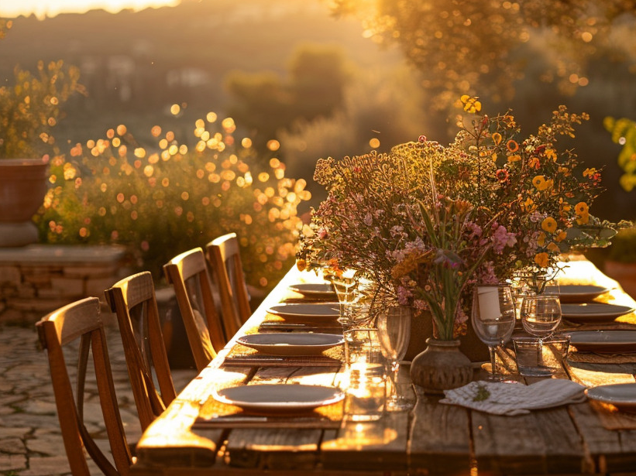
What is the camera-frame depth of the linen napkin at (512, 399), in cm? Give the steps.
Edges: (440, 399), (584, 394)
Actual span across the line of sight: about 31.2 cm
Span in the image = sqrt((584 - 440)^2 + (399 - 394)^2) = 144 px
Focal length: about 970 px
Distance from the camera = focal length * actual span / span in the image = 970 * 31.2 / 144 = 210.2 cm
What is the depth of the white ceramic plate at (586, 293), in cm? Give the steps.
Edges: (558, 291), (608, 291)
Actual span across the line of sight: about 17.5 cm
Span in the image = 608 - 558 = 50 px
Distance from the camera = focal length * actual span / span in the image = 970 * 17.5 / 50 = 339.5 cm
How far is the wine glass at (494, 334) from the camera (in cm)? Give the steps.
Edges: (492, 285), (495, 381)
Actual span across the line of sight: about 22.7 cm
Span in the image = sqrt((495 - 492)^2 + (381 - 285)^2) = 96 px
Distance from the camera = focal length * actual span / span in the image = 970 * 22.7 / 96 = 229.4 cm
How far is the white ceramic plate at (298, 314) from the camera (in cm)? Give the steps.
Edges: (267, 311), (339, 312)
Actual span across the line of sight: about 22.8 cm
Span in the image = sqrt((339 - 267)^2 + (312 - 311)^2) = 72 px
Distance from the camera = focal length * actual span / span in the image = 970 * 22.8 / 72 = 307.2 cm
